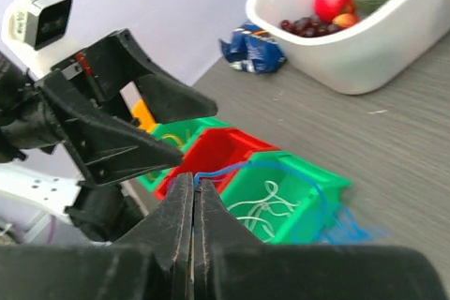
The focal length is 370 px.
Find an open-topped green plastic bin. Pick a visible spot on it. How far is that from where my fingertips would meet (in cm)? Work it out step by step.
Where the fingertips would meet: pixel (194, 184), depth ≈ 14.9 cm
Open-topped green plastic bin: pixel (276, 202), depth ≈ 53.8 cm
Forward = object depth − fingertip depth = 53.8 − 14.9 = 38.9 cm
Right of the fingertips ≈ 11.3 cm
Down from the fingertips ≈ 7.5 cm
Distance = √(forward² + right² + down²) = √(38.9² + 11.3² + 7.5²) = 41.2 cm
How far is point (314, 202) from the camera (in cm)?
43.2
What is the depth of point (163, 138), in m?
0.70
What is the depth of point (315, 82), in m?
0.65
